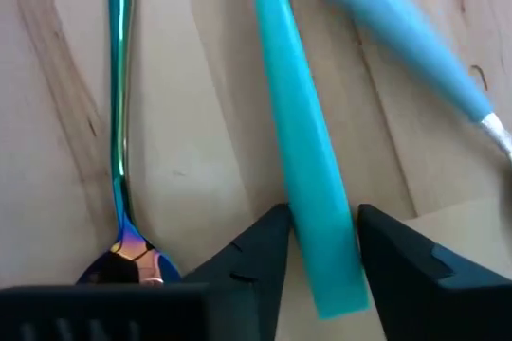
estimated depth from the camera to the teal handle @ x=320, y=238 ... 9.2 centimeters
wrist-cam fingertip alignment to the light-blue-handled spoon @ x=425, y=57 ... right: 2.9 centimeters / up: 5.5 centimeters
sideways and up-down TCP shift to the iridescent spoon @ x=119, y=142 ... left: 6.7 centimeters / up: 3.0 centimeters
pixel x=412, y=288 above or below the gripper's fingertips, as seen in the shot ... below
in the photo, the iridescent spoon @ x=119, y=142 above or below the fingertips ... above
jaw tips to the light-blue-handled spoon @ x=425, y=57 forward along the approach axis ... 0.9 centimeters
